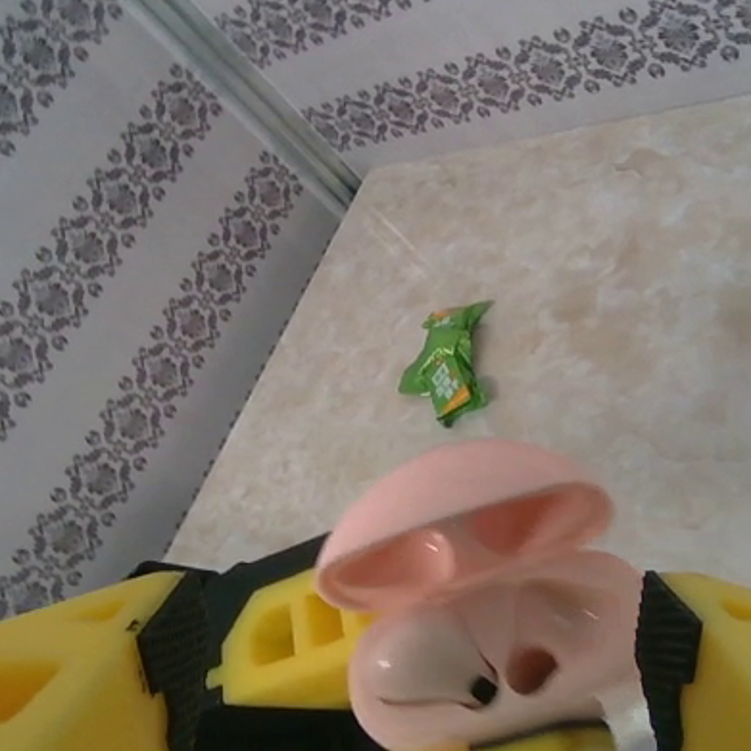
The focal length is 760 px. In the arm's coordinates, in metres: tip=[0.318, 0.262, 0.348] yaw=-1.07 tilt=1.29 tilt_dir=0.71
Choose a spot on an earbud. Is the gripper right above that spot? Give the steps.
Earbud: at (427, 673)
Spot straight below the gripper: (550, 682)
Offset right in the image ≈ -0.015 m
Offset up in the image ≈ 0.001 m
Image right, in the arm's axes = (cos(yaw), sin(yaw)) = (cos(-1.07), sin(-1.07)) = (0.480, -0.877)
Image up, in the arm's axes = (-sin(yaw), cos(yaw)) = (0.877, 0.480)
Move = offset right * image right + offset up * image up = -0.015 * (0.480, -0.877) + 0.001 * (0.877, 0.480) = (-0.006, 0.014) m
Goal = tip + move = (0.318, 0.262) + (-0.006, 0.014) = (0.312, 0.276) m
Distance to move = sqrt((-0.006)^2 + 0.014^2) = 0.015 m
Lined up (within 0.02 m)? 0.015 < 0.02, so yes
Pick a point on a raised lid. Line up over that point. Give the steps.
Raised lid: at (460, 519)
Spot straight below the gripper: (550, 682)
Offset right in the image ≈ 0.000 m
Offset up in the image ≈ 0.017 m
Image right, in the arm's axes = (cos(yaw), sin(yaw)) = (cos(-1.07), sin(-1.07)) = (0.480, -0.877)
Image up, in the arm's axes = (-sin(yaw), cos(yaw)) = (0.877, 0.480)
Move = offset right * image right + offset up * image up = 0.000 * (0.480, -0.877) + 0.017 * (0.877, 0.480) = (0.015, 0.008) m
Goal = tip + move = (0.318, 0.262) + (0.015, 0.008) = (0.333, 0.270) m
Distance to move = sqrt(0.015^2 + 0.008^2) = 0.017 m
Lined up before moving (within 0.02 m)? 0.017 < 0.02, so yes
